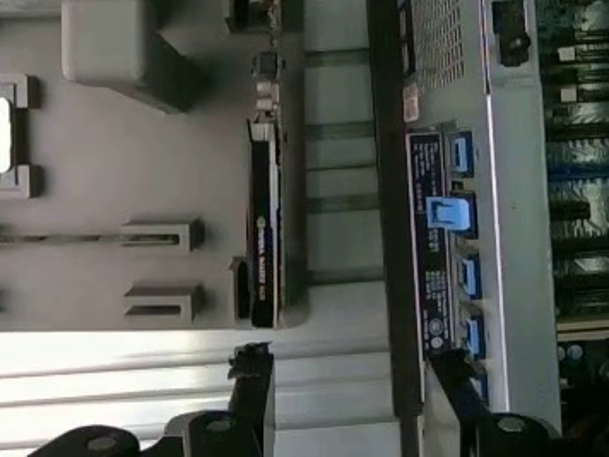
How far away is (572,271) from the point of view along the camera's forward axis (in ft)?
1.161

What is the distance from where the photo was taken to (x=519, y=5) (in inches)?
7.70

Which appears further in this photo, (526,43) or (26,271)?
(26,271)

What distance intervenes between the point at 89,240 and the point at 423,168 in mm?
177

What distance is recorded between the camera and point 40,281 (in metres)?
0.368

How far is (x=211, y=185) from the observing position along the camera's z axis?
0.363 meters

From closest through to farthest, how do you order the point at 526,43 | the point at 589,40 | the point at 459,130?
the point at 526,43
the point at 459,130
the point at 589,40

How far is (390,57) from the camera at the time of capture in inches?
13.66

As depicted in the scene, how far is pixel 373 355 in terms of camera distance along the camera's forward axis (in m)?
0.379

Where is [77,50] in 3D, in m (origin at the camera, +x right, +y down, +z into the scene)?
(-0.075, -0.059, 0.219)

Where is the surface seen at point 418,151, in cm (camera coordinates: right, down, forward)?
(6.0, -4.1, 35.1)

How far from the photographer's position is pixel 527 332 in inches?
8.07

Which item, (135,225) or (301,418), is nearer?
(135,225)

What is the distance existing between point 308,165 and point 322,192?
0.017 m

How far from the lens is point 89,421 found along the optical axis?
0.385m

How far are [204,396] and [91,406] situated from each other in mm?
63

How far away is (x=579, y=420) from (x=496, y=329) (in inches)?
6.53

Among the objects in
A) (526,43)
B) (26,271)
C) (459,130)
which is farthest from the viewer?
(26,271)

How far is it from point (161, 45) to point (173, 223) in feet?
0.392

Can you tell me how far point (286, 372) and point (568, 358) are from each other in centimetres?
15.1

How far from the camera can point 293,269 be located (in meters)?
0.366

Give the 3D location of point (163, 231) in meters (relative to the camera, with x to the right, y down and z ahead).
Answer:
(-0.071, 0.001, 0.342)
